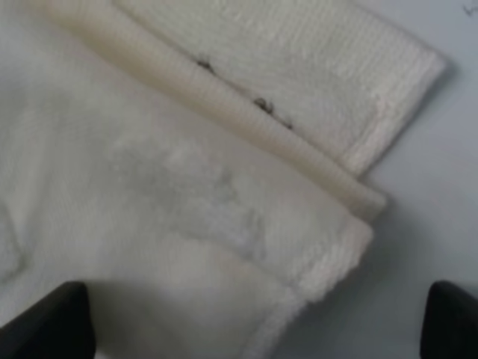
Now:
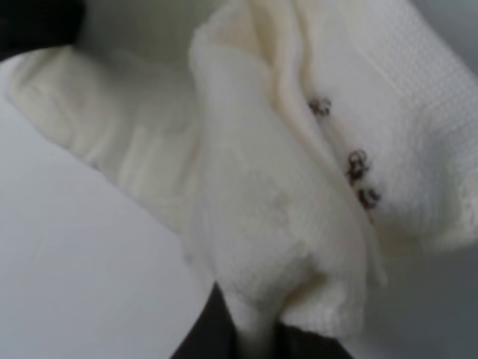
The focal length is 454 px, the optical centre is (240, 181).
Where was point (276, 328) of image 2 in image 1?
on the gripper
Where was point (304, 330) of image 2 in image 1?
on the gripper
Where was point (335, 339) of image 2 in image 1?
on the gripper
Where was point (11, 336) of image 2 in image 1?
out of view
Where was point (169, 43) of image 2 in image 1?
out of view
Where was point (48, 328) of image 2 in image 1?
out of view
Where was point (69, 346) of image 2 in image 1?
out of view
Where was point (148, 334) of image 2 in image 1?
out of view
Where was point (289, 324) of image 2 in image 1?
on the gripper
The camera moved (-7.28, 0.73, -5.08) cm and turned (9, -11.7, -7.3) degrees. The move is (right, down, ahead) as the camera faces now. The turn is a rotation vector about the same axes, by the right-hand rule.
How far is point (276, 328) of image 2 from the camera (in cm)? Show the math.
In image 1: it moves with the camera, so can't triangulate
Estimated depth ≈ 9.6 cm
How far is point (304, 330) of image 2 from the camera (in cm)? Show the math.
In image 1: it moves with the camera, so can't triangulate
Estimated depth ≈ 9.1 cm
